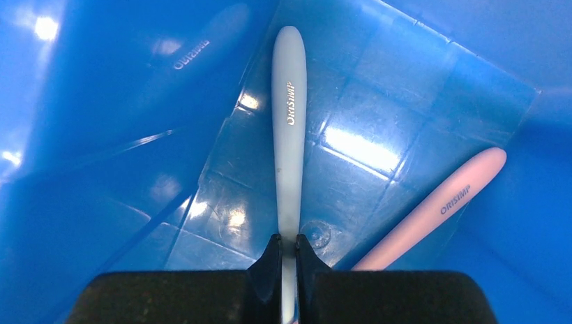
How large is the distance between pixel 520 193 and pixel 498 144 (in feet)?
0.09

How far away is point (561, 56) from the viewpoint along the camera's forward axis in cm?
10.7

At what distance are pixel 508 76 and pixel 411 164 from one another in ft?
0.19

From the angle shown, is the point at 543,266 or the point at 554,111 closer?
the point at 543,266

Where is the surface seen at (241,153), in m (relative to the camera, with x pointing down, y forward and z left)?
(-0.004, 0.145, 0.021)

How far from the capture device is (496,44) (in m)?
0.12

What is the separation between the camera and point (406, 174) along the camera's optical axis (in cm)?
14.6

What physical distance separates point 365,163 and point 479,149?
0.182 feet

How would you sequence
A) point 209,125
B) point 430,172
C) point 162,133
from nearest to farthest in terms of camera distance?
point 162,133 → point 209,125 → point 430,172

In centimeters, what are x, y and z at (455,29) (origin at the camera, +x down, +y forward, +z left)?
(-5.6, 12.5, -7.1)

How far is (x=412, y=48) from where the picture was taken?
0.13 m

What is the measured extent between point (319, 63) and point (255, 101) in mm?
34

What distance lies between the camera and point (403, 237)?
0.15m

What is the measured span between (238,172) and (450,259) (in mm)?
114

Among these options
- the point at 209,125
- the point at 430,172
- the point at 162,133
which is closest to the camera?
the point at 162,133

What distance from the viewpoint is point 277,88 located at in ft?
0.41

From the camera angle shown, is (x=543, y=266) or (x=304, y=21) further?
(x=304, y=21)

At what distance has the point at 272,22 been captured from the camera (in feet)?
0.43

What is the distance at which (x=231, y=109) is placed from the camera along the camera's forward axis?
140 mm

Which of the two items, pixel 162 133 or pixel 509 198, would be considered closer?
pixel 162 133

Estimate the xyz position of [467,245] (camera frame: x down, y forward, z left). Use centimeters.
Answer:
(4.0, 14.1, -8.7)

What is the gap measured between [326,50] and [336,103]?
0.94 inches

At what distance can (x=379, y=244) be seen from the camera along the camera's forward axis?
0.496 ft
